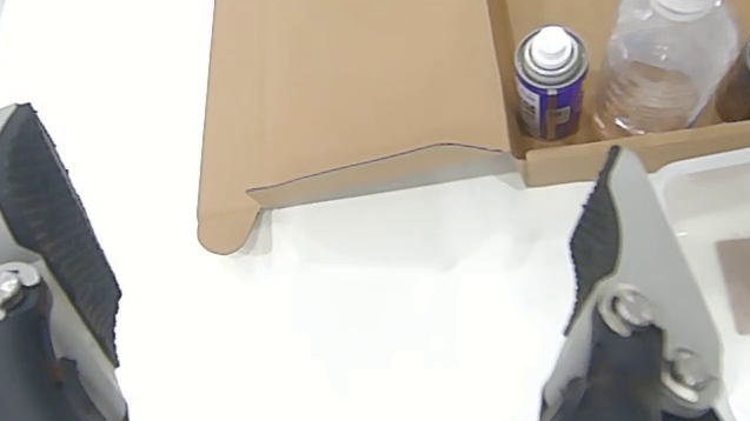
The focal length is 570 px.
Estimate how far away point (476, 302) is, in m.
0.398
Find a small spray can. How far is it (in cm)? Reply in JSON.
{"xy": [551, 61], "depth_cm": 34.0}
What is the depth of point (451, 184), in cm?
43.5
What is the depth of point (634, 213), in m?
0.103
